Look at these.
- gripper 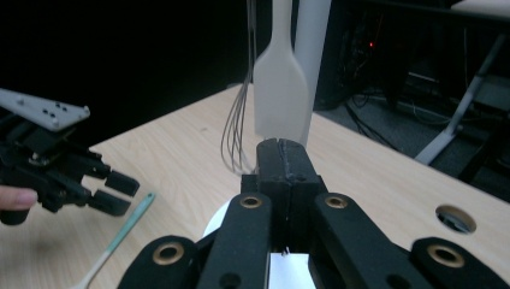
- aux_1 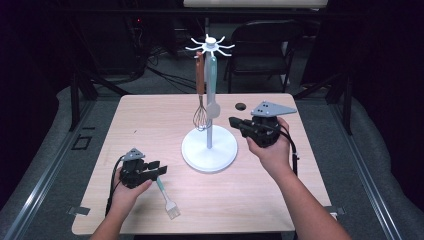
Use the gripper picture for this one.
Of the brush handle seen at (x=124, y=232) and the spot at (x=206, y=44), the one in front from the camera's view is the brush handle seen at (x=124, y=232).
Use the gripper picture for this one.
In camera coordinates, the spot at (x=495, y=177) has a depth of four feet.
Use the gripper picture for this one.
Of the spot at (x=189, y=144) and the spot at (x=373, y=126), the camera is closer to the spot at (x=189, y=144).
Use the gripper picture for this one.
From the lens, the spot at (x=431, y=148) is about five feet away.
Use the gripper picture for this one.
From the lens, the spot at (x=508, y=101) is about four feet away.
